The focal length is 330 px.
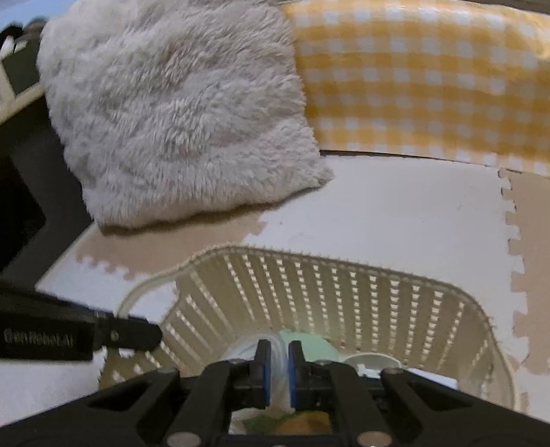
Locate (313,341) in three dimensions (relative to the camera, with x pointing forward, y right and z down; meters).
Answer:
(0.226, 0.028, 0.086)

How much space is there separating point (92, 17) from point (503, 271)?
54.9cm

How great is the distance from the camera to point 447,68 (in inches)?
12.30

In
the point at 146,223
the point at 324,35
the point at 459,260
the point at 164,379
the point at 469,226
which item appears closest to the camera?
the point at 164,379

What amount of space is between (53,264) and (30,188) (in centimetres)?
13.5

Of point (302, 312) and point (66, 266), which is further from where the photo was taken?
point (66, 266)

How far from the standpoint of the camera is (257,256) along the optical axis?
207 mm

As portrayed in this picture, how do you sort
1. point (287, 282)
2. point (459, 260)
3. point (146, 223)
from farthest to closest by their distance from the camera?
point (146, 223), point (459, 260), point (287, 282)

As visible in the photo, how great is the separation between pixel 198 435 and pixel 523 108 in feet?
1.43

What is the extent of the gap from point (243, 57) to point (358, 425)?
353mm

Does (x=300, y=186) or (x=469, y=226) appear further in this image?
(x=300, y=186)

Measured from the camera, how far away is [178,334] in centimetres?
20.6

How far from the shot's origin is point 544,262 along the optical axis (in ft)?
0.78

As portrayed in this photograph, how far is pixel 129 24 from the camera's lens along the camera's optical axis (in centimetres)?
31.0

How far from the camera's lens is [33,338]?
89 millimetres

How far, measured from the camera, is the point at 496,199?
0.32 metres

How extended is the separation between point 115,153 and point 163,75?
0.378ft

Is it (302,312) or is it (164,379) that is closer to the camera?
(164,379)

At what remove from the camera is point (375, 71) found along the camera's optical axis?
0.36 metres

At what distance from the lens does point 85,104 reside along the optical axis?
34.4cm

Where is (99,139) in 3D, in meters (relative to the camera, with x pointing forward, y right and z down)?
(0.366, -0.223, -0.114)

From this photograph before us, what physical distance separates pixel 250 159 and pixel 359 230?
5.70 inches

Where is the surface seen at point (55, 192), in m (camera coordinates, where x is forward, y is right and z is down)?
(0.445, -0.357, -0.062)
